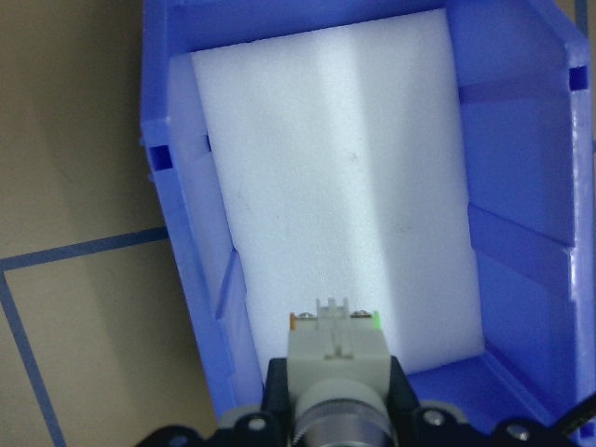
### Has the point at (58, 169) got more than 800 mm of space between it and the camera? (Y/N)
N.

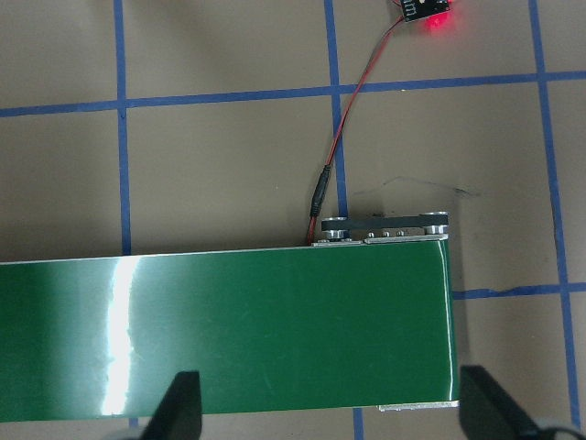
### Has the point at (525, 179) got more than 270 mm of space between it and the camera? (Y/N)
Y.

